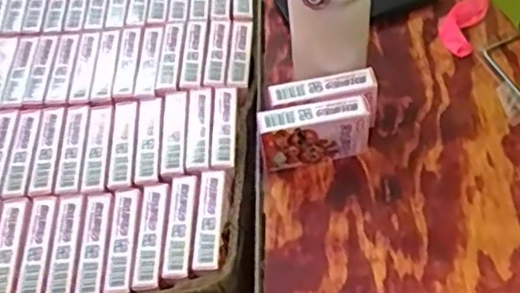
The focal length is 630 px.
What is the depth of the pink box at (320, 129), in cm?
54.4
